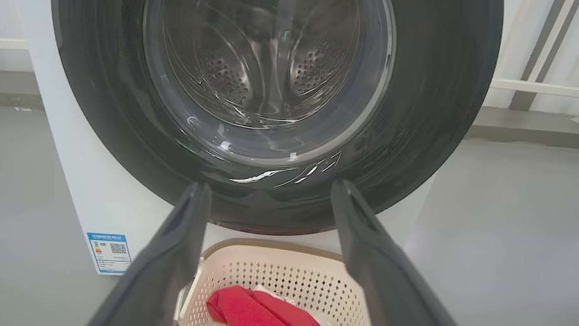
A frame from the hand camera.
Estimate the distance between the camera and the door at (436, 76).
~369 mm

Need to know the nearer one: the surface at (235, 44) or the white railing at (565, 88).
The surface at (235, 44)

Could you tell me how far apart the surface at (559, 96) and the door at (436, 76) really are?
~1606 mm

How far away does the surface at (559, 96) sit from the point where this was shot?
~1504 mm

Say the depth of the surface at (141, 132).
~403 mm

